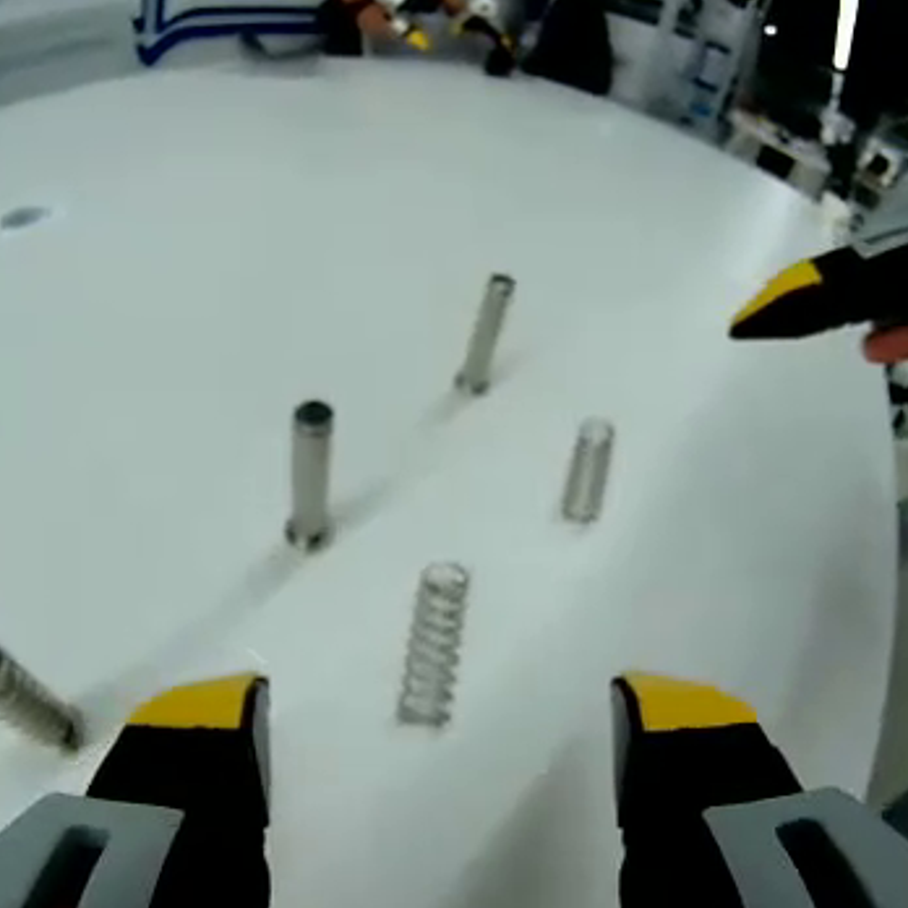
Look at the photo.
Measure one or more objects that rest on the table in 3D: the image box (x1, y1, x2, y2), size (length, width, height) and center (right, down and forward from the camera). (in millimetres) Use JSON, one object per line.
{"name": "metal cylinder pin", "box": [284, 399, 334, 551], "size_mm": [12, 11, 58], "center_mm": [-44, 11, 165]}

